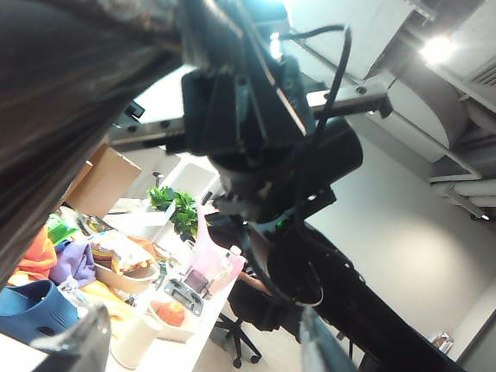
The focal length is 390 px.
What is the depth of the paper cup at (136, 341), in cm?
86.7
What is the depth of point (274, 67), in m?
0.230
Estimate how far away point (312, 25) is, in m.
3.667
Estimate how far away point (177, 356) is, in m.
1.025
